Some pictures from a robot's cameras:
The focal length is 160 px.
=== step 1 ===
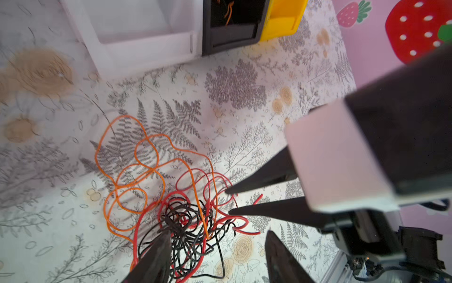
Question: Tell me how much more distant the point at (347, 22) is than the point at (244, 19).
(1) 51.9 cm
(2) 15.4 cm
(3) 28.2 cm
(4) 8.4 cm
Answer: 3

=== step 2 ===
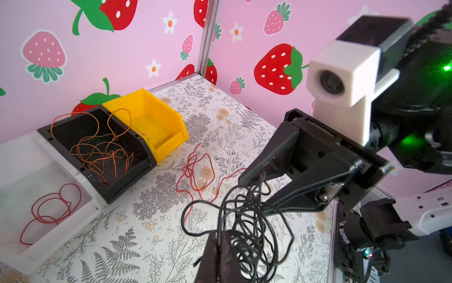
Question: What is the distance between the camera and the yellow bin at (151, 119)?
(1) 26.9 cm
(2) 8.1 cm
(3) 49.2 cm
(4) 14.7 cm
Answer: 3

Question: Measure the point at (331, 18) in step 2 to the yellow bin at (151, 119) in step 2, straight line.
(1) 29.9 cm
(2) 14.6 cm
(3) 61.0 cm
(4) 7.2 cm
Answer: 3

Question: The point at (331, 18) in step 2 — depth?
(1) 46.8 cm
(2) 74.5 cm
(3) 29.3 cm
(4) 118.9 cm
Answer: 1

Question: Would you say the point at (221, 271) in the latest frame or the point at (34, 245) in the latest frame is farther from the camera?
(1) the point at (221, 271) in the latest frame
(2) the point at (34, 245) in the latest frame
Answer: 2

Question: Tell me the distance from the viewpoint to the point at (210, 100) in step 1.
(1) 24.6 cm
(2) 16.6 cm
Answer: 1

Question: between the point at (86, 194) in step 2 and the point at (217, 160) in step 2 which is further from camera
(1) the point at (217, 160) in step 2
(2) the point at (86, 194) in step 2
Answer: 1

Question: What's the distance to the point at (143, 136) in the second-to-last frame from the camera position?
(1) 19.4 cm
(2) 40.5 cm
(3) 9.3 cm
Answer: 1

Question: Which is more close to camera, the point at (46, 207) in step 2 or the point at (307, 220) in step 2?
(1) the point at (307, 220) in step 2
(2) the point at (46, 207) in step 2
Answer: 2

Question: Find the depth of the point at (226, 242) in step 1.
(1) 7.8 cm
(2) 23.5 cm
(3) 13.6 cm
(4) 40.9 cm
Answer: 2

